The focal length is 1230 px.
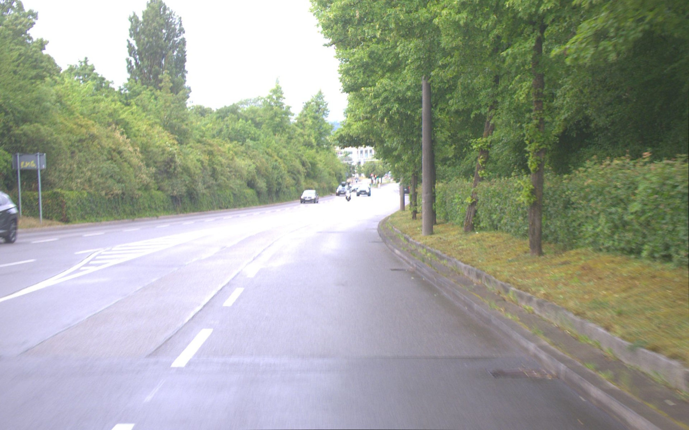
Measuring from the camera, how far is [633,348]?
1002cm

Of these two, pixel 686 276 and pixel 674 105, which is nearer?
pixel 686 276

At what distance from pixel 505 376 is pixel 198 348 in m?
3.51

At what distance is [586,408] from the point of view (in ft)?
29.5

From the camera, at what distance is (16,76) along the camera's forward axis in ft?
192

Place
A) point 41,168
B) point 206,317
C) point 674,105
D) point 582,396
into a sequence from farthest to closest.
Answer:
point 41,168 → point 674,105 → point 206,317 → point 582,396

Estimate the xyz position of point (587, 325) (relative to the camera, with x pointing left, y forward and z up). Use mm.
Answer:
(-2364, 11833, -1099)

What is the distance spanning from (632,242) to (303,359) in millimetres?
6472

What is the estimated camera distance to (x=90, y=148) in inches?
2497

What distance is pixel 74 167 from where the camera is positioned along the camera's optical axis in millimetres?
58237

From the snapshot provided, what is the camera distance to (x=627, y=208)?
16.6 meters

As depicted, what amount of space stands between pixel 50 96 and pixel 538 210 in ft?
123

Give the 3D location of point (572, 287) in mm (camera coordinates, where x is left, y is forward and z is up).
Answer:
(-2838, 15158, -942)

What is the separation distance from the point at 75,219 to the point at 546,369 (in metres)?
46.8

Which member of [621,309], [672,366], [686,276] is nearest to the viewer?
[672,366]

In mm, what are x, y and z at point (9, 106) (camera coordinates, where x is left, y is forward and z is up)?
(15135, 55910, 4703)

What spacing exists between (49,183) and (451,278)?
3796 cm

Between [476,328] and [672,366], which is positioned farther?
[476,328]

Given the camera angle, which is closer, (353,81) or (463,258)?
(463,258)

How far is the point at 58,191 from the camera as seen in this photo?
55.5 metres

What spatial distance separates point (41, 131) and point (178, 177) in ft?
81.5

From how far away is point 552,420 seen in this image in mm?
8580

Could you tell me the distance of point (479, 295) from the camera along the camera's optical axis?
1756 cm
